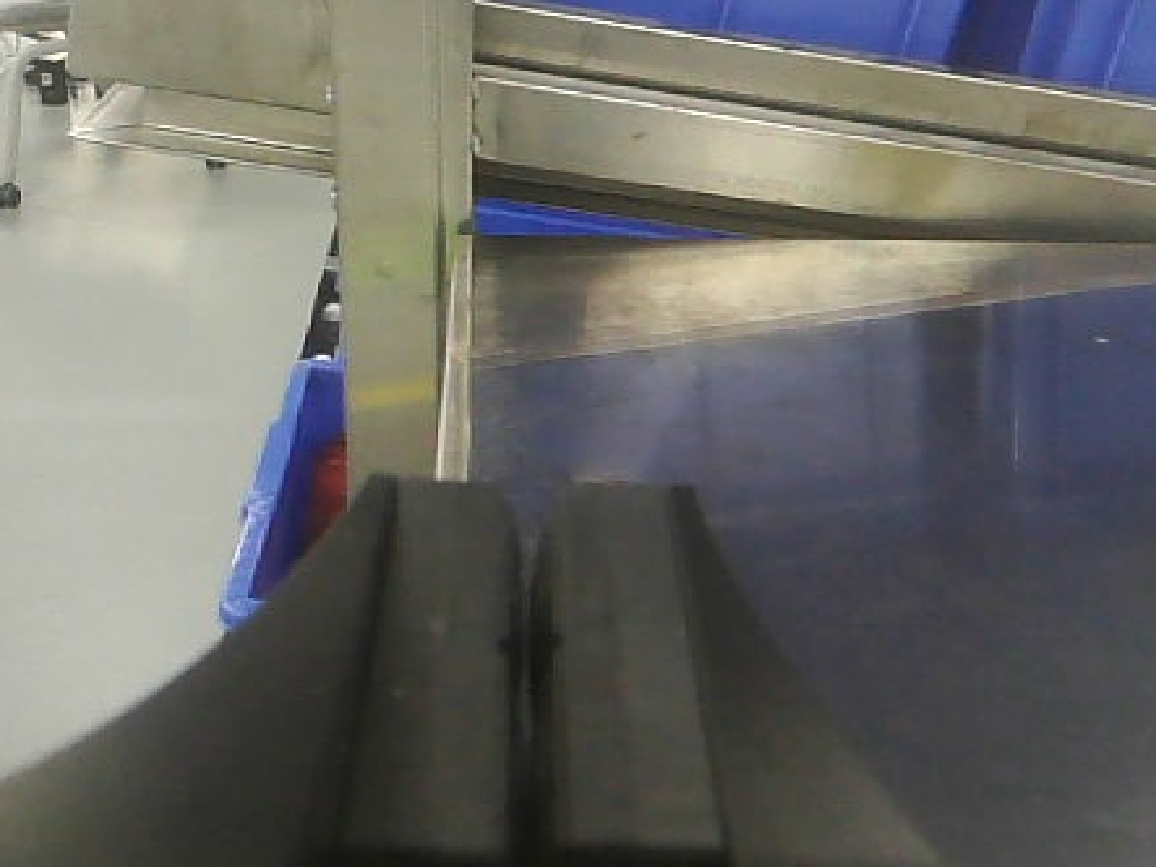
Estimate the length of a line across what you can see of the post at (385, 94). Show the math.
Physical size ≈ 6.1 cm
Edge pixels: (335, 94), (471, 94)
Size in pixels = 471 − 335 = 136 px
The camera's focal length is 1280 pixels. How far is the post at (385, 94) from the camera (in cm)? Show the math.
Distance = focal length × physical size ÷ size in pixels = 1280 × 6.1 ÷ 136 = 57.4 cm
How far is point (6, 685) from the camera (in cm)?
134.8
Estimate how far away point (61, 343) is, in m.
2.075
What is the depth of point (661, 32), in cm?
62.4
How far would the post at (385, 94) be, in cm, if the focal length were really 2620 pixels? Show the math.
Distance = focal length × physical size ÷ size in pixels = 2620 × 6.1 ÷ 136 = 117.5 cm
